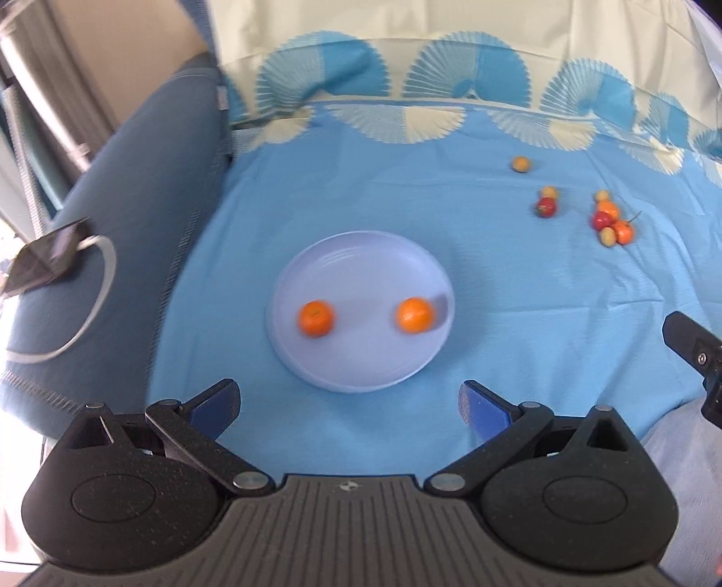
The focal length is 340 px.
From the camera's viewpoint, is the point at (266, 288) closer in than the point at (617, 421)?
Options: Yes | No
No
Which has the larger distance to the camera, the point at (202, 62) or the point at (85, 266)?
Options: the point at (202, 62) | the point at (85, 266)
the point at (202, 62)
which one closer to camera, the point at (336, 370) or the point at (203, 240)?
Options: the point at (336, 370) | the point at (203, 240)
the point at (336, 370)
If I drew a straight line from the point at (202, 62) to the point at (336, 370), how long would it be?
Options: 19.8 cm | 69.5 cm | 130.1 cm | 37.1 cm
69.5 cm
